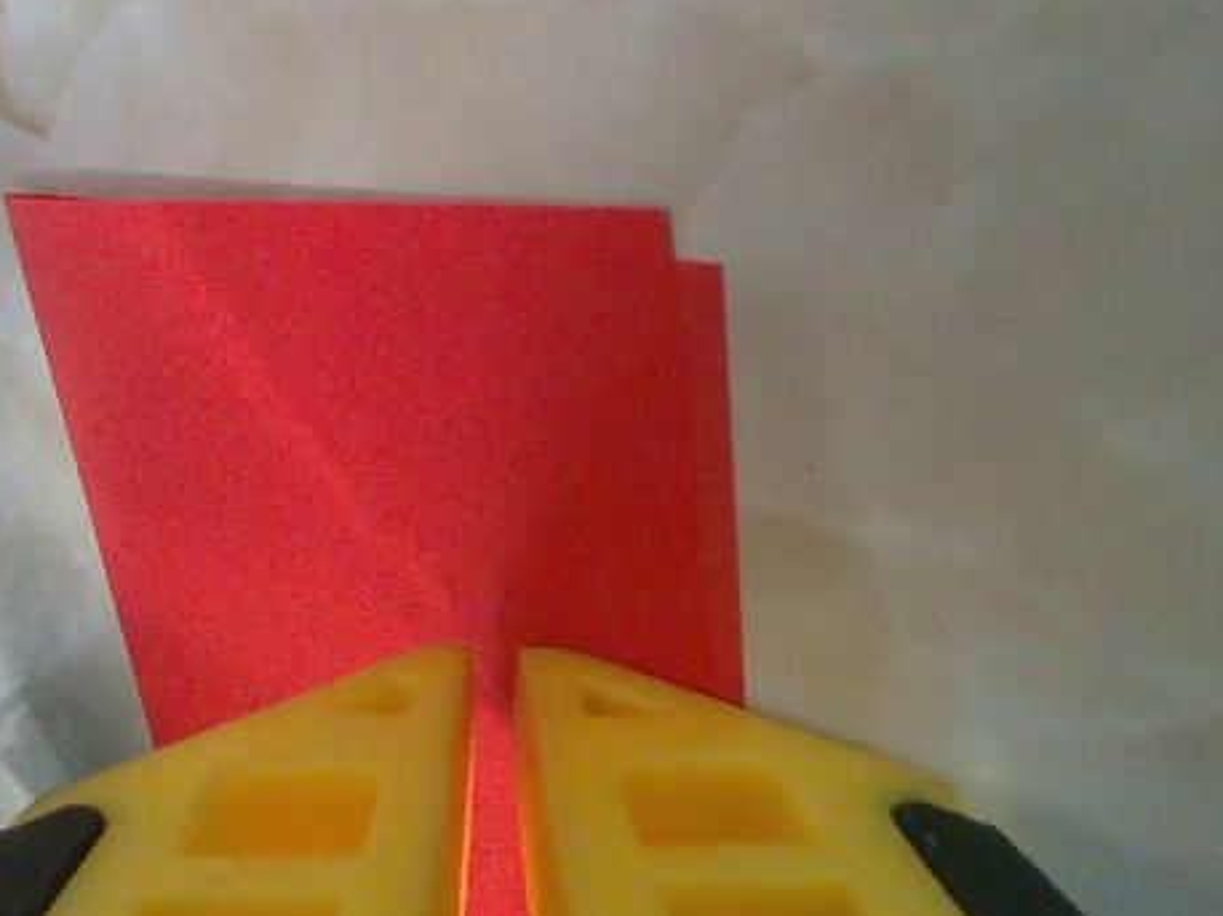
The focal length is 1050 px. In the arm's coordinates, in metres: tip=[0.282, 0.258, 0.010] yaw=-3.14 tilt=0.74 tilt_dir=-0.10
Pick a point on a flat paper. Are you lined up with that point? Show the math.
Flat paper: pixel (372, 425)
Where the gripper would land if it went straight down: (525, 688)
Offset right in the picture ≈ -0.018 m
Offset up in the picture ≈ 0.021 m
Picture right, in the arm's axes = (cos(yaw), sin(yaw)) = (cos(-3.14), sin(-3.14)) = (-1.000, -0.002)
Picture up, in the arm's axes = (-sin(yaw), cos(yaw)) = (0.002, -1.000)
Move = offset right · picture right + offset up · picture up = -0.018 · (-1.000, -0.002) + 0.021 · (0.002, -1.000) = (0.018, -0.021) m
New position = tip + move = (0.282, 0.258) + (0.018, -0.021) = (0.300, 0.237) m
Distance to move = √(0.018² + (-0.021)²) = 0.028 m
Lined up (within 0.02 m)? 0.028 ≥ 0.02, so no
